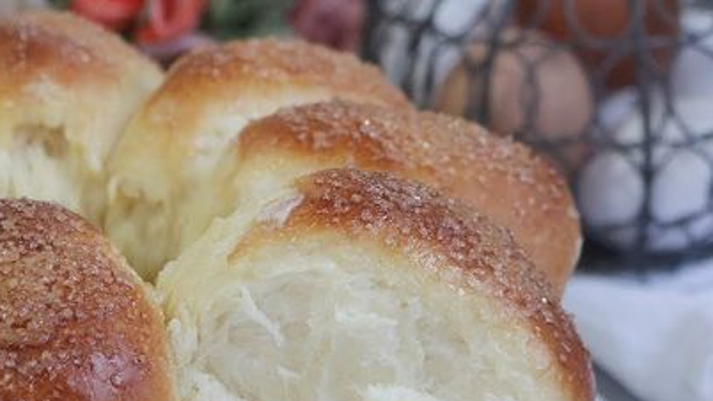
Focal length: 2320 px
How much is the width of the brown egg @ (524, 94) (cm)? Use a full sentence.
The estimated width of the brown egg @ (524, 94) is 5.1 centimeters.
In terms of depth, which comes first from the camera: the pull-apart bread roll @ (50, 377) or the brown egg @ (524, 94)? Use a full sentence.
Between the pull-apart bread roll @ (50, 377) and the brown egg @ (524, 94), the one more in the foreground is the pull-apart bread roll.
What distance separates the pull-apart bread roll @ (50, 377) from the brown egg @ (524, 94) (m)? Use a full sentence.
The distance of the pull-apart bread roll @ (50, 377) from the brown egg @ (524, 94) is about 0.383 meters.
